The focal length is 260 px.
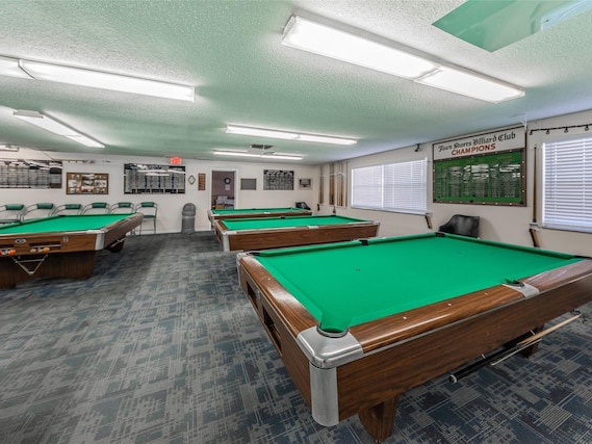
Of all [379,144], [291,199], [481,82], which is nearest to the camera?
[481,82]

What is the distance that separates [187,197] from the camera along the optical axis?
789cm

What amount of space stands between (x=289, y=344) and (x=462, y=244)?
2219mm

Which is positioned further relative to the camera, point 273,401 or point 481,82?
point 481,82

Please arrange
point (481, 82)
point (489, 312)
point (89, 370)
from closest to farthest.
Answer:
point (489, 312)
point (89, 370)
point (481, 82)

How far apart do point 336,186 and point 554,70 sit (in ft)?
19.9

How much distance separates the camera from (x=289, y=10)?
1.47 m

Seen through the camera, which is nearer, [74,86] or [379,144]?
[74,86]

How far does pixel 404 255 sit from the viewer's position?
6.81ft

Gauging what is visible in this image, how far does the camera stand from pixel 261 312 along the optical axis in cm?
148

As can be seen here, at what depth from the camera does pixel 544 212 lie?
3.46 meters

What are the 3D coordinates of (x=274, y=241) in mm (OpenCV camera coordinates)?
(-283, 263, 3405)

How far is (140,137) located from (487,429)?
5.93 metres

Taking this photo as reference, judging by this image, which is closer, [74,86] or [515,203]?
[74,86]

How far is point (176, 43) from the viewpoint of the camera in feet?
5.91

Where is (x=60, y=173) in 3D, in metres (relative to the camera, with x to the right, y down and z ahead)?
(-6.10, -1.27, 6.80)

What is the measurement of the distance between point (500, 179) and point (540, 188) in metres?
0.50

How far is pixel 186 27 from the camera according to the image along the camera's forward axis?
1.63 m

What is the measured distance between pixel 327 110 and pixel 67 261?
13.5 feet

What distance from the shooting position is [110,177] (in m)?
7.21

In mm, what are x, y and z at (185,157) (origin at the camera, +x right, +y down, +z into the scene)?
(-3172, -1866, 7467)

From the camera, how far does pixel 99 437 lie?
53.3 inches

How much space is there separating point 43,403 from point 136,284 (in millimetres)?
2087
